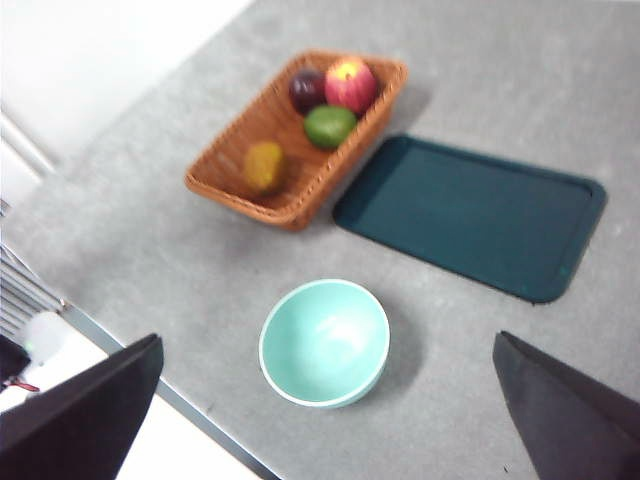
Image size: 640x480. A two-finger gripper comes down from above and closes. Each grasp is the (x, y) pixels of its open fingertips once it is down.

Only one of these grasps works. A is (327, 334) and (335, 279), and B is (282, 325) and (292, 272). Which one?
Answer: A

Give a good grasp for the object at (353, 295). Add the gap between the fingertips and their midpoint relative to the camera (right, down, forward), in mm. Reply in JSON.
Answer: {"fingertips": [[266, 392], [337, 344]], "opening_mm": 79, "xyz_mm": [-24, 121, 420]}

